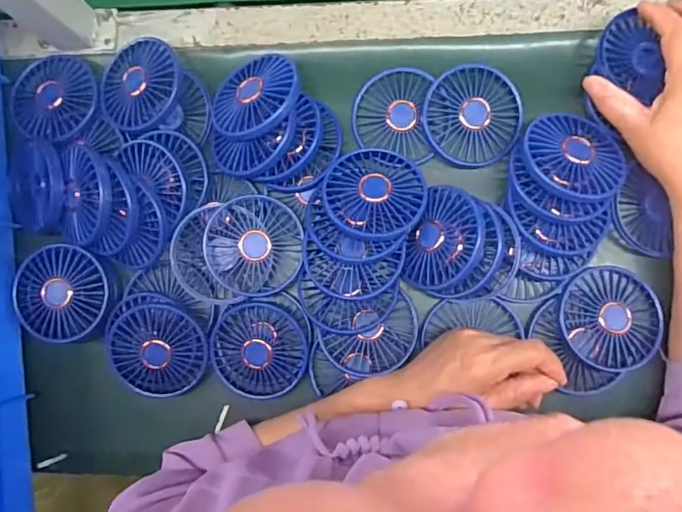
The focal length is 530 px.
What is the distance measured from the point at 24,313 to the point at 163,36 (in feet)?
0.952

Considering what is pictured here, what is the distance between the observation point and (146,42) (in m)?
0.488

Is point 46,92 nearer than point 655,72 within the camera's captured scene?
No

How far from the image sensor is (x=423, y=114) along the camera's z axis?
0.470 metres

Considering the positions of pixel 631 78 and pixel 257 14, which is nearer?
pixel 631 78

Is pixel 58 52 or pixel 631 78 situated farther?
pixel 58 52

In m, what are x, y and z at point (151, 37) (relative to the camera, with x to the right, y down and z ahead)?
(-0.175, -0.202, 0.492)

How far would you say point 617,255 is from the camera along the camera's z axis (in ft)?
1.563

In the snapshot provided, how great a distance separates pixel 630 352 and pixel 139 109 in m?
0.482

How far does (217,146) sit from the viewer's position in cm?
48.9

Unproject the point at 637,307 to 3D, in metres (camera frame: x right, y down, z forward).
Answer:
(0.256, 0.045, 0.464)

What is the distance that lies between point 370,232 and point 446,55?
183 millimetres

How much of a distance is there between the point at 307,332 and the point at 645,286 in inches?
11.61

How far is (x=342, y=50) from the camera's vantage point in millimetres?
498

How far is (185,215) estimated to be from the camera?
18.64 inches

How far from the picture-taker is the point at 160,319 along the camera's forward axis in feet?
1.563

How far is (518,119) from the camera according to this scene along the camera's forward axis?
0.473 metres

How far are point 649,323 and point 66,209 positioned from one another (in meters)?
0.516

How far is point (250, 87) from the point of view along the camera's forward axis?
0.469 meters

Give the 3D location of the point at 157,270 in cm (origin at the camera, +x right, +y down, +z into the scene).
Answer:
(-17.3, 1.4, 49.7)

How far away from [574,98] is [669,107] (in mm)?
79
